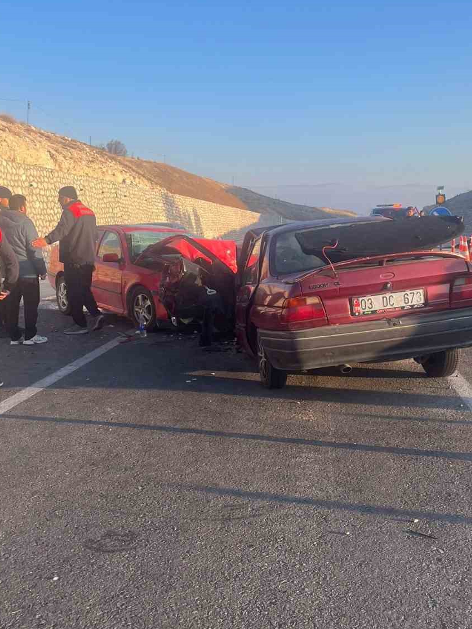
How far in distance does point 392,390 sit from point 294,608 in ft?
12.4

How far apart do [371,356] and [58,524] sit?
3.05 meters

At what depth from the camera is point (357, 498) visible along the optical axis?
3989 mm

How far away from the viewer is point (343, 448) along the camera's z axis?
4878 mm

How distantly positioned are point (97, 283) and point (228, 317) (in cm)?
368

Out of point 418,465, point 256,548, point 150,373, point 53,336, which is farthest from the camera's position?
point 53,336

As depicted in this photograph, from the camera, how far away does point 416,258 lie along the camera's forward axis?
603cm

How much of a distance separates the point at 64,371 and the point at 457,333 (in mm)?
4159

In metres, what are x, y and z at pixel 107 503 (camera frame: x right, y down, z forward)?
(-0.74, 1.08, 4.06)

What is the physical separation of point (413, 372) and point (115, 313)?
513 centimetres

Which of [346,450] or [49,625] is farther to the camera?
[346,450]

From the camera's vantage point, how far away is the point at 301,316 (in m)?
5.75

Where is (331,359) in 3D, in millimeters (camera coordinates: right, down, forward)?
(784, 374, 5813)

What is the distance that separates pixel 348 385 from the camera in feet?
21.9

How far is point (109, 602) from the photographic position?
297 cm

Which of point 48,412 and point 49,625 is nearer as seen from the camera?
point 49,625

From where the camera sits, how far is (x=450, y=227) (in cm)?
667

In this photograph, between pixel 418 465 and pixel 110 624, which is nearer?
pixel 110 624

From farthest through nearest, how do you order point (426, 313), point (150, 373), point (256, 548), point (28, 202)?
point (28, 202), point (150, 373), point (426, 313), point (256, 548)

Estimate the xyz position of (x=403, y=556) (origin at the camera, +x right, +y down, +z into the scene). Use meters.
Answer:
(0.79, 1.14, 3.29)

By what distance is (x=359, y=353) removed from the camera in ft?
19.1

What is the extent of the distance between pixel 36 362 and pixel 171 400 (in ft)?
8.56

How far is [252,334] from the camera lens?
6968 millimetres
